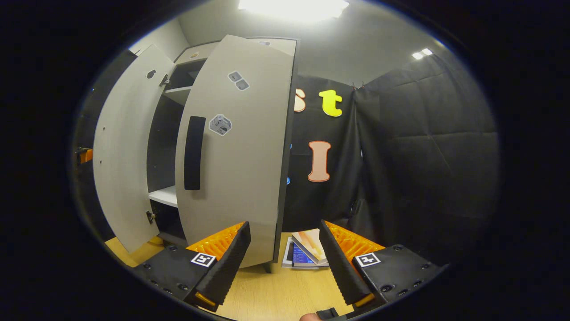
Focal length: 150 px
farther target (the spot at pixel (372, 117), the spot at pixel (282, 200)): spot at pixel (372, 117)
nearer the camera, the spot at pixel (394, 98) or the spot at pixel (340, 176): spot at pixel (394, 98)
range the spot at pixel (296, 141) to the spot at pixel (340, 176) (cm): 42
